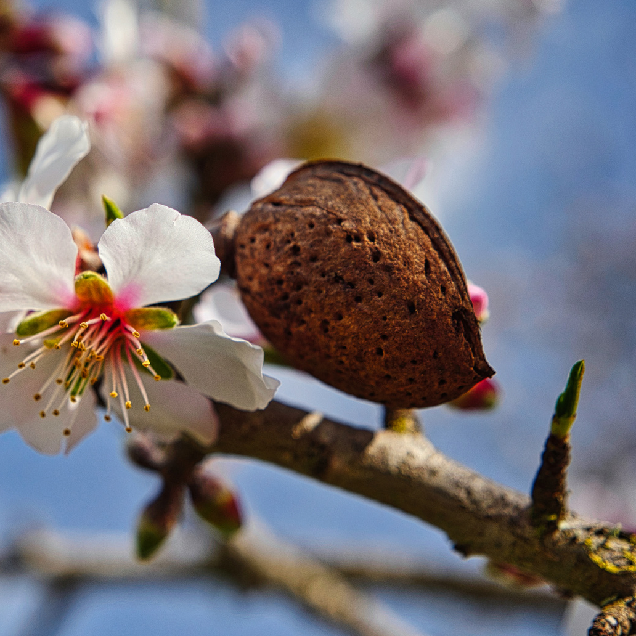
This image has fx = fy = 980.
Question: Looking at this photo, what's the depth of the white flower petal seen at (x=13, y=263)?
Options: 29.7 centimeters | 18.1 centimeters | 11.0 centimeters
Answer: 11.0 centimeters

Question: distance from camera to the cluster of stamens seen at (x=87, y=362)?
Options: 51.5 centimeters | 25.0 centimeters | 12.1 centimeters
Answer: 12.1 centimeters

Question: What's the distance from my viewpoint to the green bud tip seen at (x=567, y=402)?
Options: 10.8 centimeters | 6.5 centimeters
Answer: 10.8 centimeters

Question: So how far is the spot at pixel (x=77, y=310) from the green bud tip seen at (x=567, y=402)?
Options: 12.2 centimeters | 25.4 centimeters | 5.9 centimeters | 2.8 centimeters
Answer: 5.9 centimeters

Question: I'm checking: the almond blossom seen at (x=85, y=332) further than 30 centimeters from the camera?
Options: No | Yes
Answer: No

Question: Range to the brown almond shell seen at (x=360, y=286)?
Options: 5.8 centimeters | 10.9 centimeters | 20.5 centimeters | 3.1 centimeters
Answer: 10.9 centimeters

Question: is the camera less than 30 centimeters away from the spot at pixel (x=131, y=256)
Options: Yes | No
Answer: Yes

